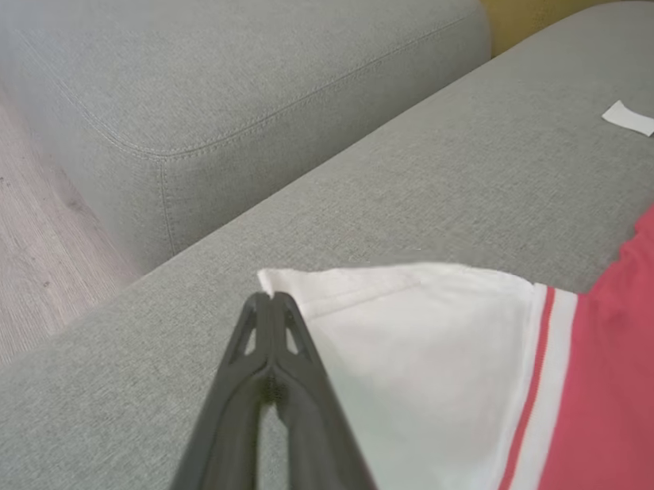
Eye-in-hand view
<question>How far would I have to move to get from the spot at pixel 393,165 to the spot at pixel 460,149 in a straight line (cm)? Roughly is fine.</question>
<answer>About 5 cm</answer>
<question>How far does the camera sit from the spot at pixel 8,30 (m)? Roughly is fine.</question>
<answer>About 0.49 m</answer>
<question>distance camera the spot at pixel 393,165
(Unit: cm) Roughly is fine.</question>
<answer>About 29 cm</answer>
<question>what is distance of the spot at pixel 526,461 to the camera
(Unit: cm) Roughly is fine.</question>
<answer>About 15 cm</answer>
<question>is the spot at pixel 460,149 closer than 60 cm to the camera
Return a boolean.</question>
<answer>True</answer>
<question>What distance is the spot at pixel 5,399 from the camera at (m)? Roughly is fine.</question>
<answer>About 0.17 m</answer>
